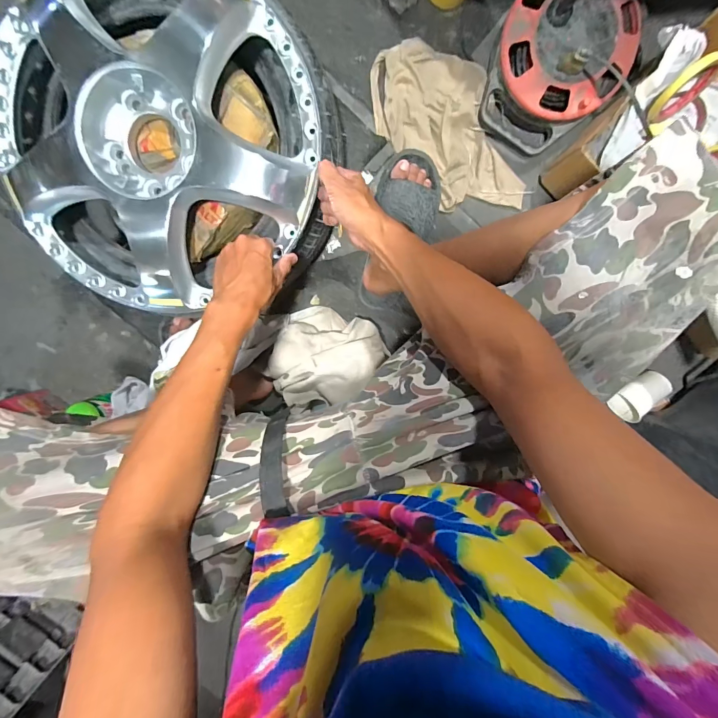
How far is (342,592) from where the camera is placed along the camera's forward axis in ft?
0.702

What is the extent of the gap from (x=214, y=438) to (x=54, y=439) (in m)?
0.180

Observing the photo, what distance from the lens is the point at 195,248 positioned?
53.7cm

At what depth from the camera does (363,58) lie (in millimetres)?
634

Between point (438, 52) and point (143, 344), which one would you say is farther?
point (143, 344)

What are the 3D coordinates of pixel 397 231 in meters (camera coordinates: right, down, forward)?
(0.045, -0.148, 0.423)

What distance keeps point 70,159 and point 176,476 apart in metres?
0.430

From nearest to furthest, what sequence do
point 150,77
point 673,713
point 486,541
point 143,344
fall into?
1. point 673,713
2. point 486,541
3. point 150,77
4. point 143,344

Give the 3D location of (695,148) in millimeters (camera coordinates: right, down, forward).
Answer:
(263, -164, 284)

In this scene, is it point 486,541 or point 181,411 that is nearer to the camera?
point 486,541

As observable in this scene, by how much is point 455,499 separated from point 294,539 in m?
0.140

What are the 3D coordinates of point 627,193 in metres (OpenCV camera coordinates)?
(0.224, -0.138, 0.304)

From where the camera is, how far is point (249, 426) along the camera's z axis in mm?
428

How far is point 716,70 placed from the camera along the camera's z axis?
0.540m

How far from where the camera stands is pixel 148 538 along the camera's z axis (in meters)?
0.290

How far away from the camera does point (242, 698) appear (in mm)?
200

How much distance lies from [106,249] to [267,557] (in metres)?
0.572

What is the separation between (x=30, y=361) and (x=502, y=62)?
3.521 ft

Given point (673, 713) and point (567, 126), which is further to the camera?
point (567, 126)

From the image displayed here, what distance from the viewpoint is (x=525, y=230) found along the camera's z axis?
15.61 inches

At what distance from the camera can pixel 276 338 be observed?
27.59 inches

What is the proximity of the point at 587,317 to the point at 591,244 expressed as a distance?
6.4cm

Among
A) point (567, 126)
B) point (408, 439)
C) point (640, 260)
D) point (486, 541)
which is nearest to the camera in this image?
point (486, 541)
